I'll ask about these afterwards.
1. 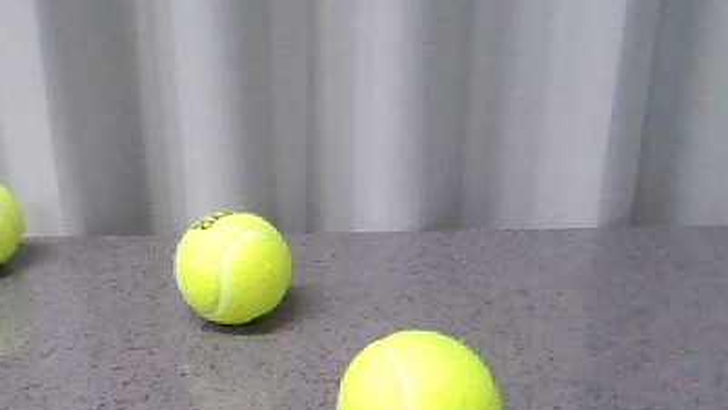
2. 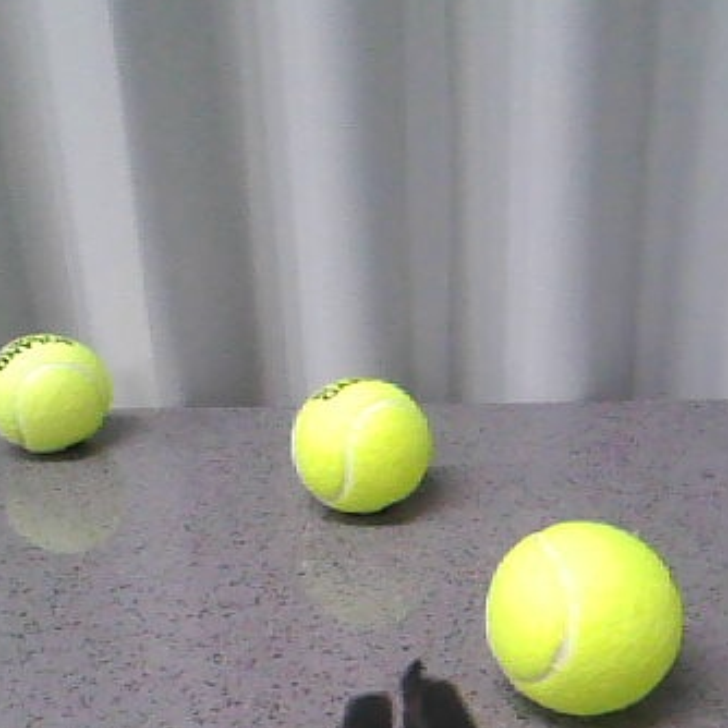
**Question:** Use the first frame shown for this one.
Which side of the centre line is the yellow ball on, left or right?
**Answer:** left

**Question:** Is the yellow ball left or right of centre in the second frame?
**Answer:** right

